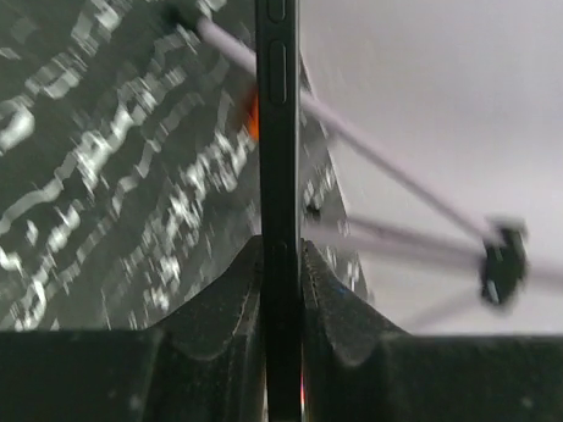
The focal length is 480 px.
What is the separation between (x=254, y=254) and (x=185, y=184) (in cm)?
30.3

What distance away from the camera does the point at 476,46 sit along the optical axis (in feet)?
1.653

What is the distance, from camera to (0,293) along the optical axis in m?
0.282

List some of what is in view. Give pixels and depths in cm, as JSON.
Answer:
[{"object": "phone", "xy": [277, 140], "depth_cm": 9.6}]

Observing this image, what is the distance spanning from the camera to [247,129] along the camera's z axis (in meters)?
0.498

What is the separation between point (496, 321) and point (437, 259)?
0.610 m

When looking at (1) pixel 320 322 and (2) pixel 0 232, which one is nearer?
(1) pixel 320 322

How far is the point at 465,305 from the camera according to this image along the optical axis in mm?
907

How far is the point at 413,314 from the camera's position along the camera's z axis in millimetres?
1000

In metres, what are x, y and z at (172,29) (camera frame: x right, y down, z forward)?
(-0.087, -0.146, 0.380)

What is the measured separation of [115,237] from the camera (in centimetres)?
35.5

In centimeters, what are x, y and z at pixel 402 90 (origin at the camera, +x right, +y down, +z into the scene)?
(14.9, -14.8, 58.1)

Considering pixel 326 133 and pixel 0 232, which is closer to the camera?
pixel 0 232

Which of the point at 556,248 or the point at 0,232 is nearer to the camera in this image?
the point at 0,232

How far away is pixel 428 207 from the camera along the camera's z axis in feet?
2.397

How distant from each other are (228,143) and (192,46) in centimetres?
10.3

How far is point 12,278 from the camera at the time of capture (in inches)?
11.28

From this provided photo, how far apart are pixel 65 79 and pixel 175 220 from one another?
152 millimetres
